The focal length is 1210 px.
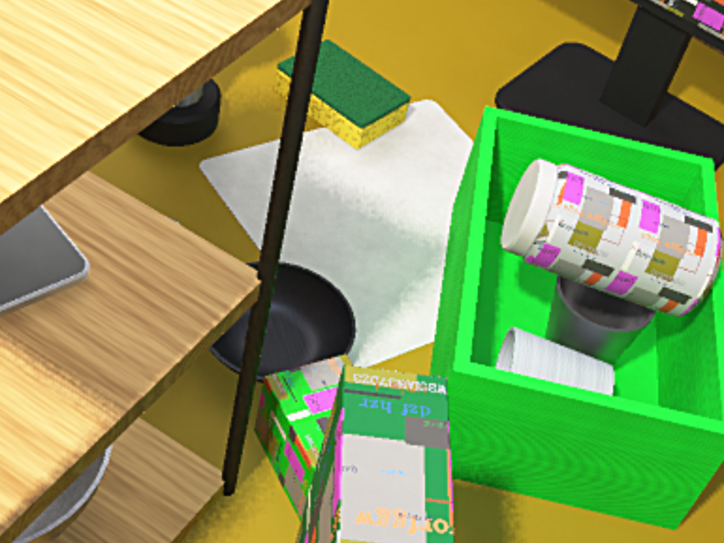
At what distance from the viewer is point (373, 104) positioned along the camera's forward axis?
1.154 metres

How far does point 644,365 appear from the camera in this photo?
3.359 feet

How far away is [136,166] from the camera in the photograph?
1.084 meters

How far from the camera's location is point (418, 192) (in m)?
1.127

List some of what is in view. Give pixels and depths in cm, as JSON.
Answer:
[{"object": "jar", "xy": [612, 237], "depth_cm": 88.9}, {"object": "sponge", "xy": [348, 96], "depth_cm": 115.5}]

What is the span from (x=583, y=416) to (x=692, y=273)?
0.477 feet

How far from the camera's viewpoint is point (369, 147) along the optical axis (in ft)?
3.803

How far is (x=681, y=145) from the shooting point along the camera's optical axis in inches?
48.65

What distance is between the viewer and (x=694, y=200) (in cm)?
103.1

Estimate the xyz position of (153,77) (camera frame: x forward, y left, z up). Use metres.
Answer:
(0.485, 0.084, 0.078)

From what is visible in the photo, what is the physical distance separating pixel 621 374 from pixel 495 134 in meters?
0.230

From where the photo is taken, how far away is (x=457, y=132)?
119.9 centimetres

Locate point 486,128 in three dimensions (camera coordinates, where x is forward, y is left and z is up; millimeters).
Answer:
(1015, -104, 120)
